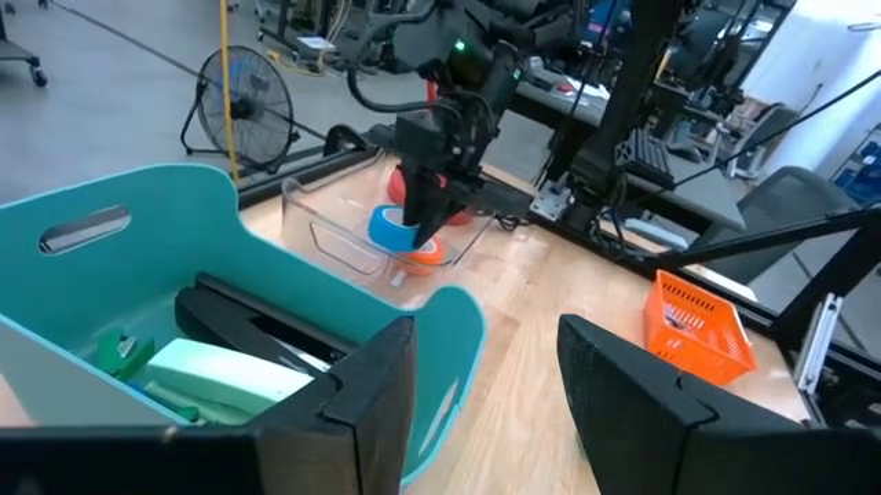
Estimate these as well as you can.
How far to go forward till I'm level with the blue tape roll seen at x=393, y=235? ~34.6 centimeters
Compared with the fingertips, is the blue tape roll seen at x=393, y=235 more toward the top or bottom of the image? top
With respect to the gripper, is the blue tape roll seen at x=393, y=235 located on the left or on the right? left
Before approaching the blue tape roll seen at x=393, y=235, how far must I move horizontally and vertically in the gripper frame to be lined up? left: 6.5 centimeters, down: 8.8 centimeters
